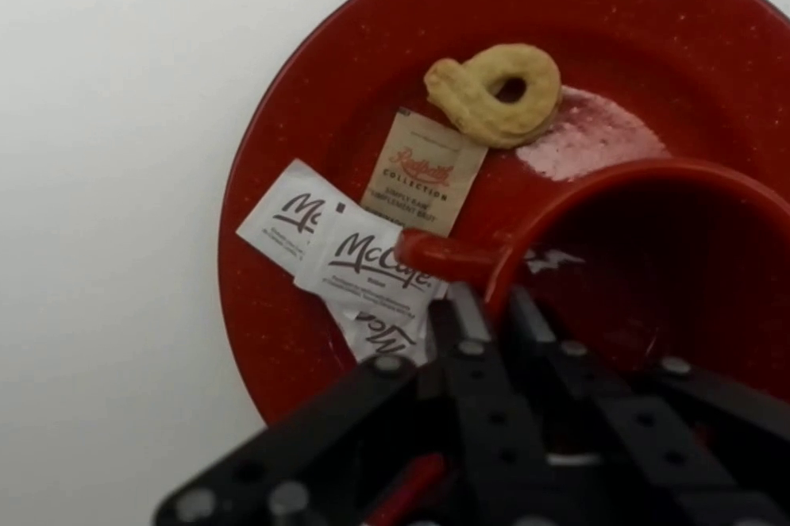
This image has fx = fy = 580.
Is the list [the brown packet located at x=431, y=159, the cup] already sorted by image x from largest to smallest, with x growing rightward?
no
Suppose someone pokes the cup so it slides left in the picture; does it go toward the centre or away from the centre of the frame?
toward the centre
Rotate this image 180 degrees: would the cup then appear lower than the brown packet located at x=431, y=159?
no
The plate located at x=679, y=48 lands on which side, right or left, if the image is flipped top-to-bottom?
right
